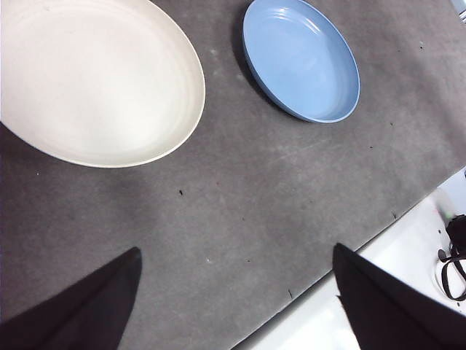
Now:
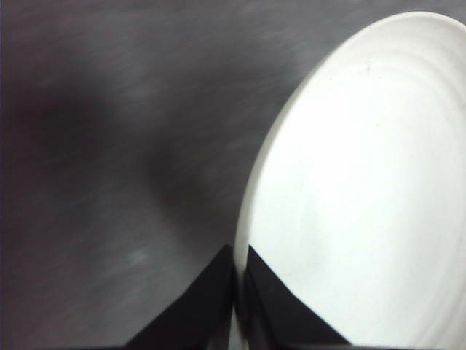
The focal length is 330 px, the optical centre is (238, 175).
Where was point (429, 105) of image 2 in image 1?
out of view
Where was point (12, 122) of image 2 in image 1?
out of view
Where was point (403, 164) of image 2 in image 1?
out of view
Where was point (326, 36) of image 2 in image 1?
out of view
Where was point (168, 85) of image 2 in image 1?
out of view
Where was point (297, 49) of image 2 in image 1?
out of view
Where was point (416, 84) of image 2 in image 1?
out of view
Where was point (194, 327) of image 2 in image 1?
on the gripper
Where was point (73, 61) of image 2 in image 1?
out of view
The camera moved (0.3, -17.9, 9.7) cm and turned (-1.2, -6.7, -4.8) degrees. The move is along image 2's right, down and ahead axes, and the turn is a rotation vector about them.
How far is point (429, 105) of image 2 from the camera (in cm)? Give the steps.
Match in image 1: out of view, so can't triangulate
Depth by eye ~ 18.1 cm
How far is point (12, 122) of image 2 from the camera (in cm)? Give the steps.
Match in image 1: out of view, so can't triangulate
Depth by eye ~ 24.1 cm
